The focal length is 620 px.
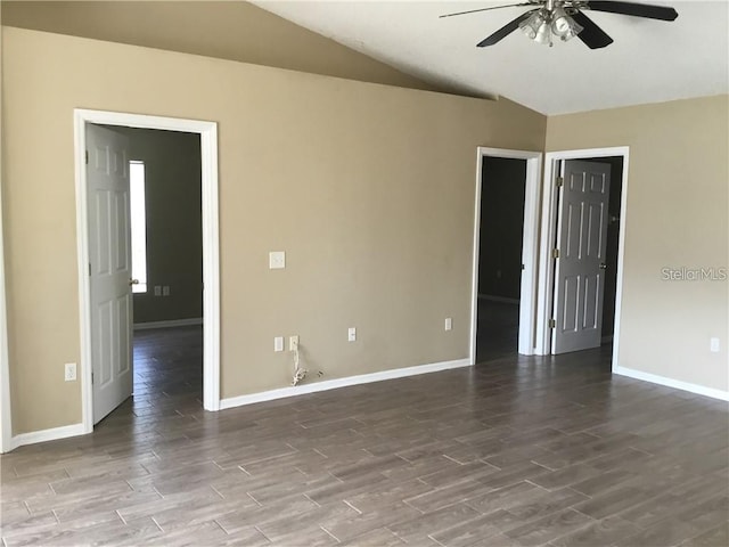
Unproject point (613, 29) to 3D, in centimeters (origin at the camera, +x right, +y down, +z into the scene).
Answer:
(165, -162, 414)

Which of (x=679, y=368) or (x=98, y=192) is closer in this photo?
(x=98, y=192)

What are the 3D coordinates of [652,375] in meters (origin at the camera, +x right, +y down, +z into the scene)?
(2.58, 0.91, 5.60)

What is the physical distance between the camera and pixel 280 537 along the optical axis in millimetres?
2855

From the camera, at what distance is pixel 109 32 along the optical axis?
4.55 metres

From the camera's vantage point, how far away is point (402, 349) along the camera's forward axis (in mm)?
5625

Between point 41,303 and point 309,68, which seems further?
point 309,68

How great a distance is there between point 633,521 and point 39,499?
2976mm

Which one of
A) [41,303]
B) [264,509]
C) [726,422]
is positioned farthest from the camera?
[726,422]

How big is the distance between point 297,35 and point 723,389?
15.0 ft

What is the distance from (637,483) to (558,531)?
81 cm

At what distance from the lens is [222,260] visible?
453cm

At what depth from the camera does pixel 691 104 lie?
17.0ft

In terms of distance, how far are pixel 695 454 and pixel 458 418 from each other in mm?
1531

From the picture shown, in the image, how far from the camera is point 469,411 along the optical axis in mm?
4688

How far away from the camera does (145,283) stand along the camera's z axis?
7672 mm

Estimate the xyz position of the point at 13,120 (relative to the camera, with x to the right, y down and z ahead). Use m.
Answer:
(-2.07, -0.90, 3.67)

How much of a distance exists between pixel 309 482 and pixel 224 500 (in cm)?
48

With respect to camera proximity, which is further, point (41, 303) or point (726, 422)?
point (726, 422)

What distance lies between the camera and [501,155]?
5.99 metres

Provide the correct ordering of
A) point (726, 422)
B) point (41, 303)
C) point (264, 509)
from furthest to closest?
1. point (726, 422)
2. point (41, 303)
3. point (264, 509)

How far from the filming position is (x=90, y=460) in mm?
3660

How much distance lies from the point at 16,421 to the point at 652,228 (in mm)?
5159
